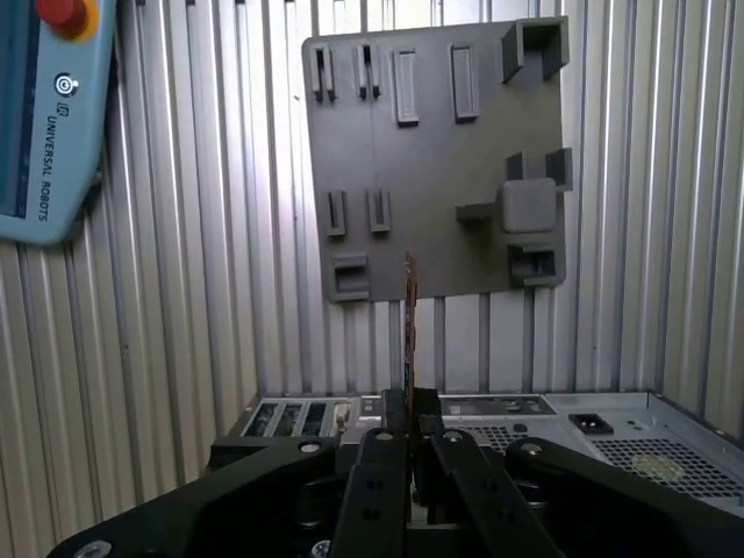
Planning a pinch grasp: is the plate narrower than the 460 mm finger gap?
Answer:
Yep.
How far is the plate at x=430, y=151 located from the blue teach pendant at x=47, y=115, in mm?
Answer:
294 mm.
